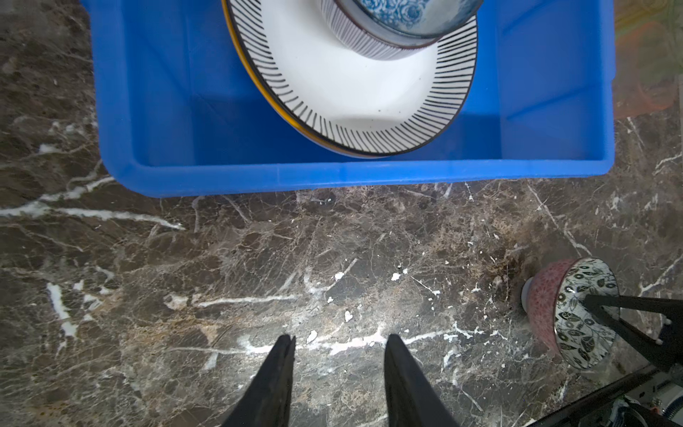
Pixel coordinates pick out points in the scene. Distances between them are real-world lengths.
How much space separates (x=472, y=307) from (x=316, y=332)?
19.3 cm

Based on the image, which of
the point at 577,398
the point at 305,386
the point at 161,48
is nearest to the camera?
the point at 161,48

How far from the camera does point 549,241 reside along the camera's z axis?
33.0cm

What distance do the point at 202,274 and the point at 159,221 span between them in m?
0.05

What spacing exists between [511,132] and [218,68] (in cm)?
31.4

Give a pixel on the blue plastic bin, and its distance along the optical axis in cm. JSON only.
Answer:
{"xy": [333, 177], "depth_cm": 13.1}

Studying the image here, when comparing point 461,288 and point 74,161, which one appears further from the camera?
point 461,288

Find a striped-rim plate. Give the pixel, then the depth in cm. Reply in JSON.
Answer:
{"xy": [369, 104], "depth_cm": 20.9}

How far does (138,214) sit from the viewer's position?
0.612 feet

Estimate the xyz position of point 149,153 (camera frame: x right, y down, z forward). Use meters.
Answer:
(-0.093, -0.028, 0.118)

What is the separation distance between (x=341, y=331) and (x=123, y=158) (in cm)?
21.1

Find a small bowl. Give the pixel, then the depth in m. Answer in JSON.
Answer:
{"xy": [577, 314], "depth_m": 0.287}

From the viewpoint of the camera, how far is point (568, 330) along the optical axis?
0.922 feet

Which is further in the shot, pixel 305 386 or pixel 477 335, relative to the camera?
pixel 477 335

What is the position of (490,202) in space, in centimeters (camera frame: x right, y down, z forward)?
(18.7, -1.3, 29.6)

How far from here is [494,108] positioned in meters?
0.29

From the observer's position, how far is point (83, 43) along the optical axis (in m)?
0.18

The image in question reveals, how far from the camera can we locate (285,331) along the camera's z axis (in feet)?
0.72

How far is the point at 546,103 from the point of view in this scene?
0.25m

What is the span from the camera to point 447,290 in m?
0.28
